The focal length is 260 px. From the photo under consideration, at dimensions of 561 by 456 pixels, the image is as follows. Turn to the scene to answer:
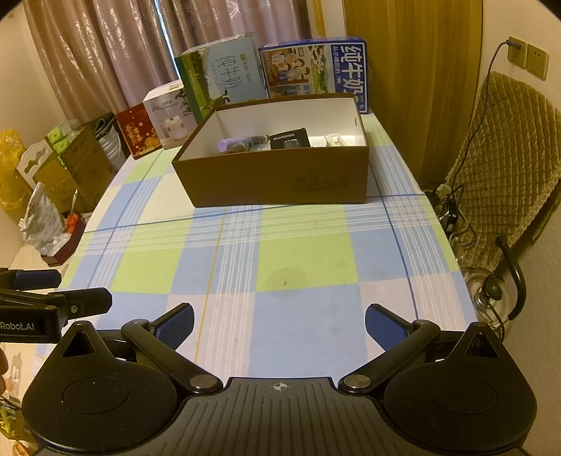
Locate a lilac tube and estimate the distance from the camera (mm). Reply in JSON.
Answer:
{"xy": [230, 143], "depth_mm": 548}

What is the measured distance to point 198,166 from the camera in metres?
0.432

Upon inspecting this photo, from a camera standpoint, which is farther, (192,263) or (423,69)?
(423,69)

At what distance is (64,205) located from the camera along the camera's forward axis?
102.5 cm

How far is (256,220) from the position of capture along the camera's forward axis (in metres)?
0.471

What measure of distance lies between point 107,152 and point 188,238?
1.378m

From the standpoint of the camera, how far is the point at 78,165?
40.22 inches

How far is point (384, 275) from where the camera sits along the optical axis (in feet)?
1.170

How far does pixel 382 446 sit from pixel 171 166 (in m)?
0.735

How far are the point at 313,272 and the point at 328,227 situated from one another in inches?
3.53

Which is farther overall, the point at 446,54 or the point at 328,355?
the point at 446,54

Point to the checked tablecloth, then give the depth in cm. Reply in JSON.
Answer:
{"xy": [297, 253], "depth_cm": 40.9}

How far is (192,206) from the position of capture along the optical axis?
0.527 m

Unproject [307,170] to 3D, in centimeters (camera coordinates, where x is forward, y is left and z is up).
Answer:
(41.2, -4.2, 11.7)

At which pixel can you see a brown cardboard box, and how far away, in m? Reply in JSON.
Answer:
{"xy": [277, 179], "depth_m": 0.437}

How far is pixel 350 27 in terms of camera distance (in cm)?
53.9

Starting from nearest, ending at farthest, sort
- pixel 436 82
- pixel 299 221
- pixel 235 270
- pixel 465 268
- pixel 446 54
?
1. pixel 235 270
2. pixel 299 221
3. pixel 465 268
4. pixel 446 54
5. pixel 436 82

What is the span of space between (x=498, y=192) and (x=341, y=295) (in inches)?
26.73

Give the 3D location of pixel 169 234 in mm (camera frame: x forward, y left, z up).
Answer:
(487, 222, 15)

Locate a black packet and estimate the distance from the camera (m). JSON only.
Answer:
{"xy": [289, 139], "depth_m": 0.503}

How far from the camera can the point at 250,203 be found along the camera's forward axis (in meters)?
0.493
